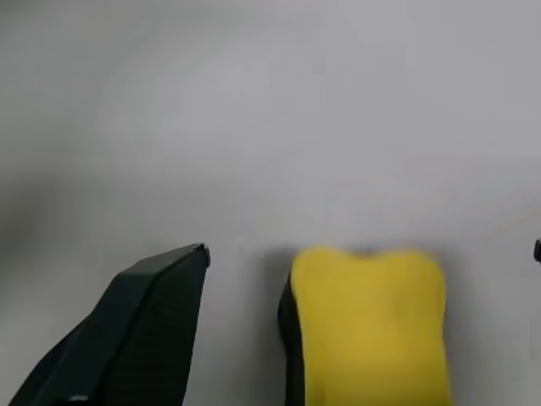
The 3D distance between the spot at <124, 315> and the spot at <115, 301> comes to 3 millimetres.
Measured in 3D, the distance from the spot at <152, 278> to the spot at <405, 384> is 56 millimetres.
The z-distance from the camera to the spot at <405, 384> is 99 millimetres.
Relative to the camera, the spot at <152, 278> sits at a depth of 77 millimetres.
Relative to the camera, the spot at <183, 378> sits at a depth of 87 millimetres.
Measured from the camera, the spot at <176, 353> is 83 millimetres away.
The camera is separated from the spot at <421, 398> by 98 millimetres.
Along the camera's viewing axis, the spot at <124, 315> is 70 millimetres out.
